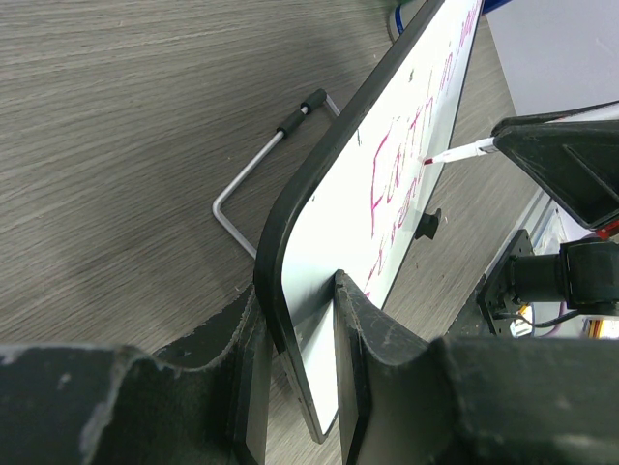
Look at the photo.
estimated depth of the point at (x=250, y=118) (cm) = 26.7
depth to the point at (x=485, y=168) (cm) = 53.1
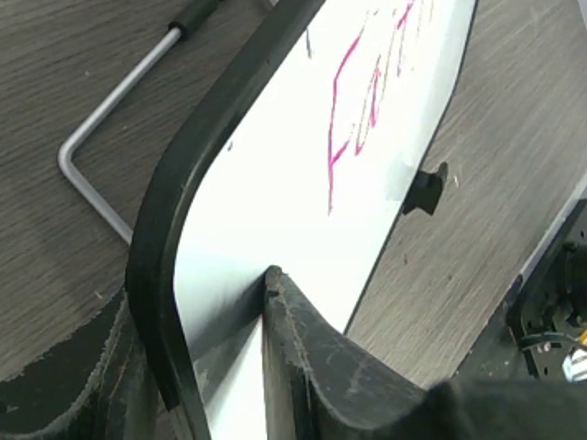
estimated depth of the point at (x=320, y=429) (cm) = 6.5
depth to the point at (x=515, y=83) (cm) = 54.4
